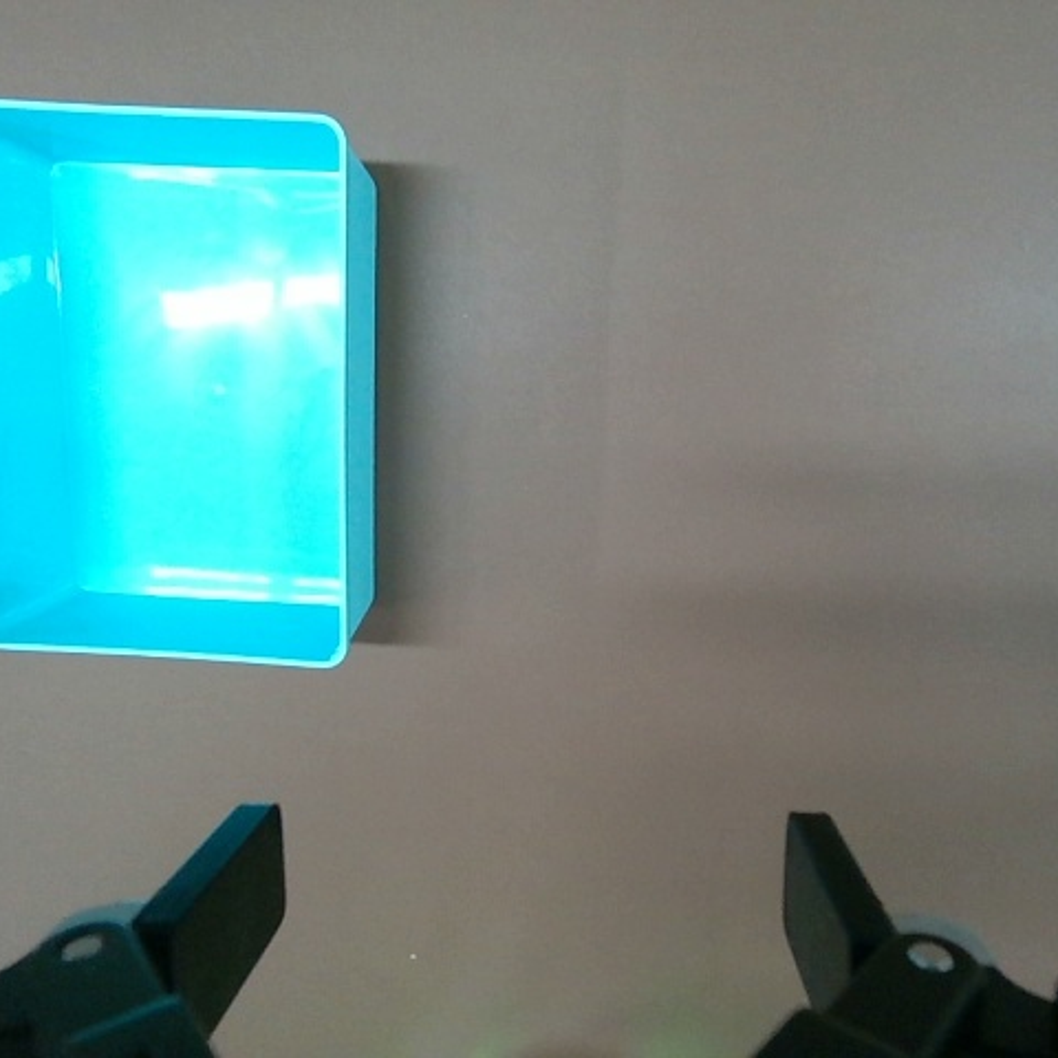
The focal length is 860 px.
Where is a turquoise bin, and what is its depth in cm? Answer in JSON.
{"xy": [153, 274], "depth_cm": 58.4}
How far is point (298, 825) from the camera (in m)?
0.663
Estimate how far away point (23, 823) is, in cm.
66.7
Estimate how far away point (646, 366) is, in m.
0.589
